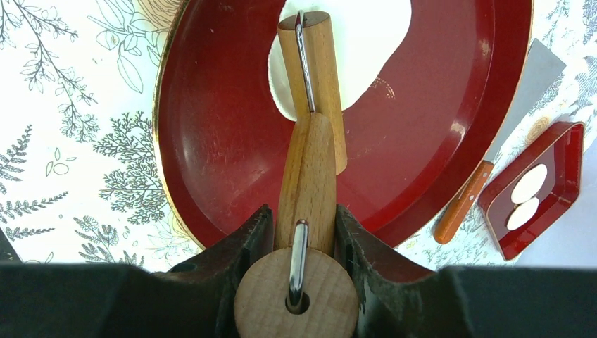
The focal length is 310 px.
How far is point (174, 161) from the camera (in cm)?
18.4
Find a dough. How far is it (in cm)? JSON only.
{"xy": [529, 184], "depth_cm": 43.9}
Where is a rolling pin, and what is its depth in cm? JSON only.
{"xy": [297, 298], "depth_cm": 8.3}
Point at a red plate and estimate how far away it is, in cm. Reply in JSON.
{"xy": [422, 132], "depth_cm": 28.4}
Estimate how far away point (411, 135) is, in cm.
27.9
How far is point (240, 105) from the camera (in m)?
0.195
